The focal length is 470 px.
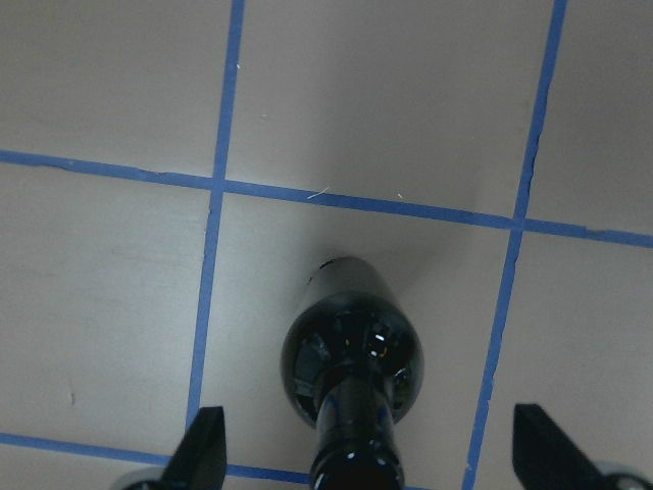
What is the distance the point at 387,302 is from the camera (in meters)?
0.243

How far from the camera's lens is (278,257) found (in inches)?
15.08

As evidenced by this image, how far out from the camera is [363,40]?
0.361 meters

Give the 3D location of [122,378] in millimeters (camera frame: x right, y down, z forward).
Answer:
(-176, 113, 398)

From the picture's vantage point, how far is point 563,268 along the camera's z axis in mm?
381

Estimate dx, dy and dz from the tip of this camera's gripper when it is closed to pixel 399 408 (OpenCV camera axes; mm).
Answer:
(21, 20, 63)

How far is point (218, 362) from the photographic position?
1.296 ft

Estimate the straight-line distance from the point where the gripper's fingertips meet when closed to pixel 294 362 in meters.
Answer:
0.072

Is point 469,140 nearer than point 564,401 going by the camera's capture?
Yes

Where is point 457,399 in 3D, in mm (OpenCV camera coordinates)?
(106, 131, 396)

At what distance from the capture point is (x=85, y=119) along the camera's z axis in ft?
1.218

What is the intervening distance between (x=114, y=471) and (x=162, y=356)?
114mm

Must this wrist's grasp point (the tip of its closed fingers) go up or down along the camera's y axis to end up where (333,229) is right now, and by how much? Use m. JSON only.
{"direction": "up", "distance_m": 0.071}

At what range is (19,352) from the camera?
39.6cm

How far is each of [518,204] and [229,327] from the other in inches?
10.03

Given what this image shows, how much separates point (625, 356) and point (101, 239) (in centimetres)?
44.2

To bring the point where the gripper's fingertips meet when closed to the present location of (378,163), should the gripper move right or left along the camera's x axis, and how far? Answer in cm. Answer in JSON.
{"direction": "right", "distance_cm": 2.5}

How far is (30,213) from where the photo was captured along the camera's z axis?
0.381 m

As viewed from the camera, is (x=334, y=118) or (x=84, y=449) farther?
(x=84, y=449)

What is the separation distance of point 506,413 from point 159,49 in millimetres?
407

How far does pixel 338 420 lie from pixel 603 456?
35.0cm

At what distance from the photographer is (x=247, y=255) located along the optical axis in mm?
383

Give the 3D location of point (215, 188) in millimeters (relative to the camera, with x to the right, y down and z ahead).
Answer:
(-92, -45, 376)

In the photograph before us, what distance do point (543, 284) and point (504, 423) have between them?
0.122m

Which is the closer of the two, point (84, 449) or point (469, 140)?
point (469, 140)
